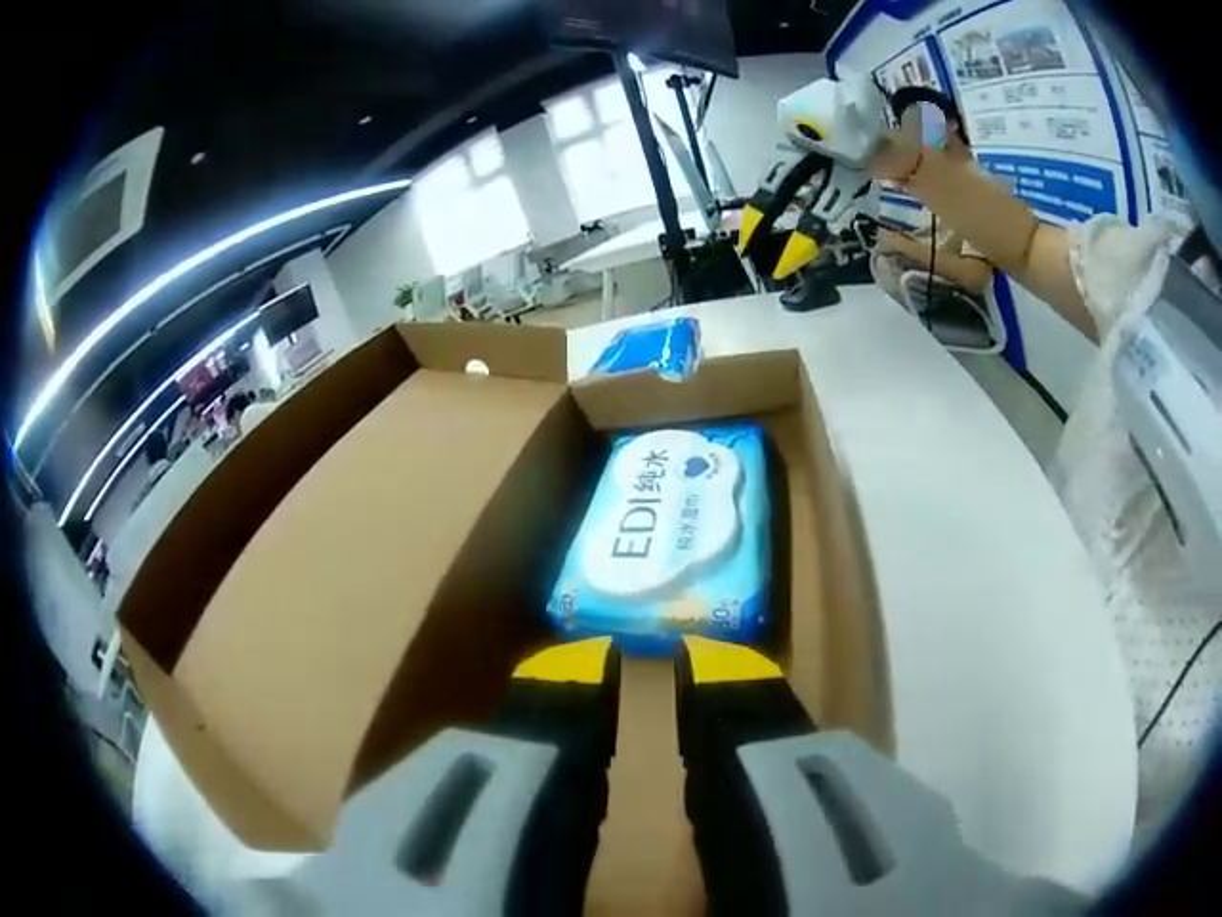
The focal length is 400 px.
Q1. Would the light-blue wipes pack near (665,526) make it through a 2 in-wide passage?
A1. no

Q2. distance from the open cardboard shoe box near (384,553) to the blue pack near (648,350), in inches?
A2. 11.5 in

